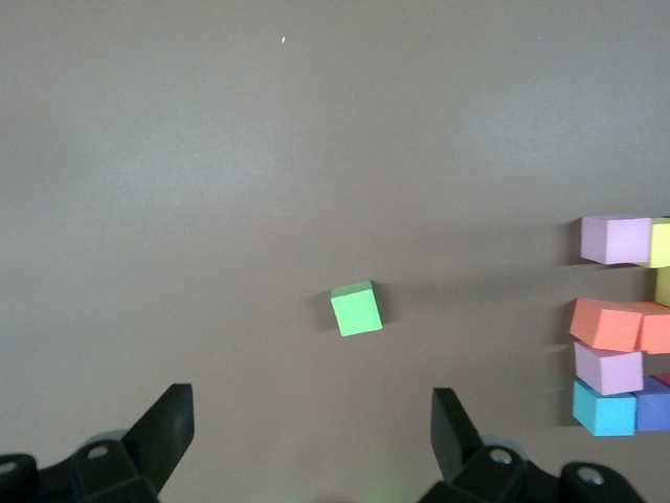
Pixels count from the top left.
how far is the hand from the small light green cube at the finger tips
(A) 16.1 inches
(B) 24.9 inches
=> A
